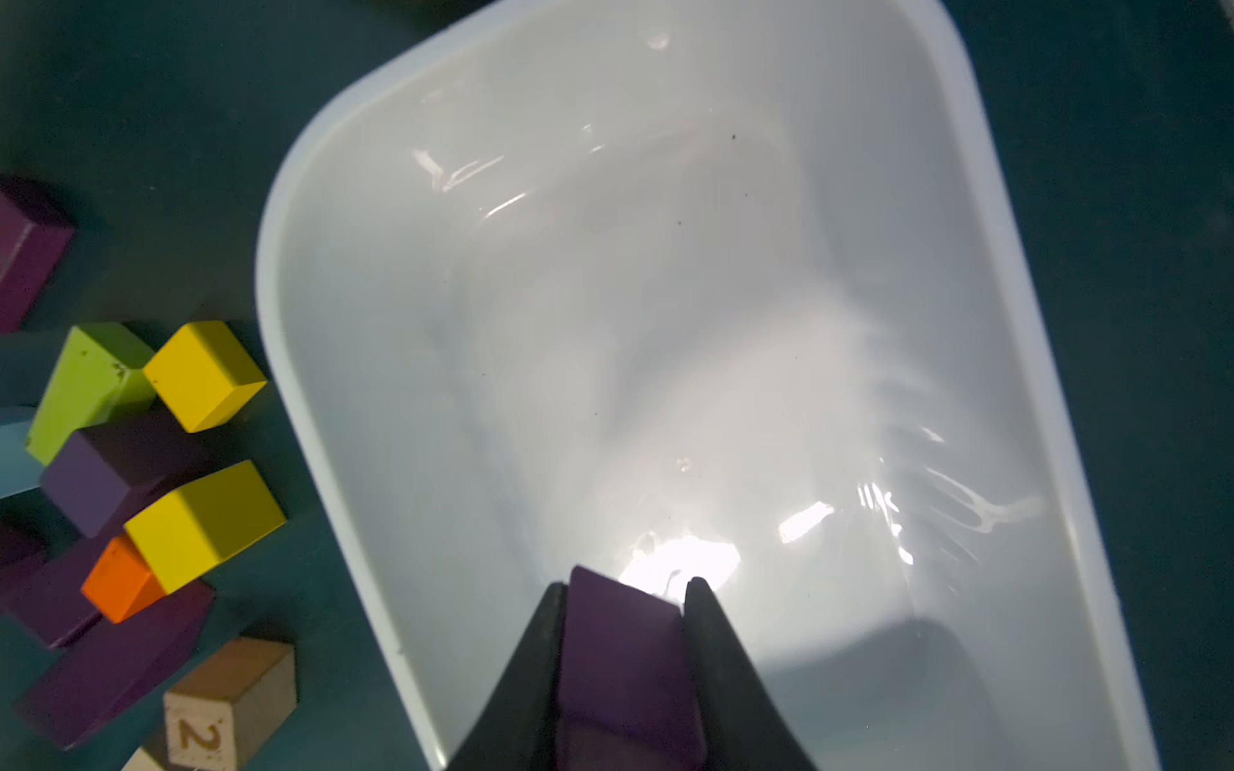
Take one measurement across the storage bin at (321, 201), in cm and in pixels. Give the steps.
Real span ≈ 16.4 cm
Edges: (329, 518), (1043, 328)
Span in pixels = √((1043 − 329)² + (518 − 328)²) = 739 px
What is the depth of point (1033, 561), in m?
0.102
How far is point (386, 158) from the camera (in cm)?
11.4
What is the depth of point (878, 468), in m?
0.153
